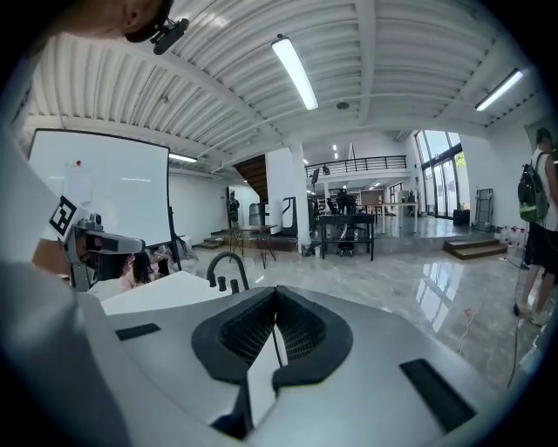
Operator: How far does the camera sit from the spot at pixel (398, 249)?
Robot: 7.2 feet
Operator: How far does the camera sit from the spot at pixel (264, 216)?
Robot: 15.3 feet
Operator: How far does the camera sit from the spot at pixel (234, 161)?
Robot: 12.5 feet
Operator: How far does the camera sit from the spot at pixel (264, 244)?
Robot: 11.7 feet
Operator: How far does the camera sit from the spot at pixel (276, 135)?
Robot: 9.2 feet
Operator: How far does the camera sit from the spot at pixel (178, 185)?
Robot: 12.3 feet
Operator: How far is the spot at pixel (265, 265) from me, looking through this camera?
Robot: 8.2 feet
